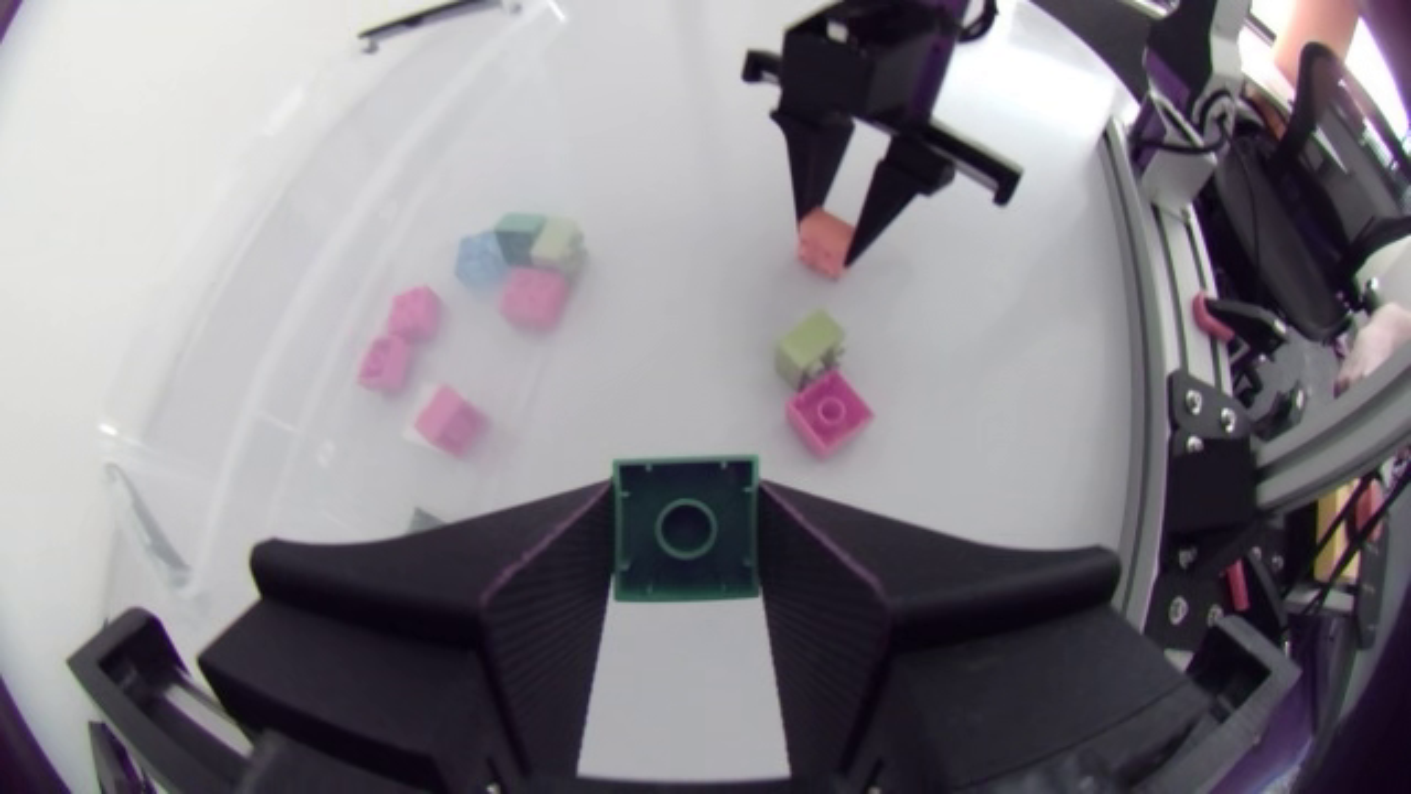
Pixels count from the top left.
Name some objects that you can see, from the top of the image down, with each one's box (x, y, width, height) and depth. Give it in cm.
- pink toy block: [798, 207, 55, 73]; 27.1 cm
- teal toy block: [531, 218, 55, 58]; 29.0 cm
- pink toy block: [500, 267, 69, 64]; 28.8 cm
- teal toy block: [776, 311, 68, 79]; 24.0 cm
- pink toy block: [787, 371, 86, 88]; 24.0 cm
- teal toy block: [613, 457, 145, 145]; 11.3 cm

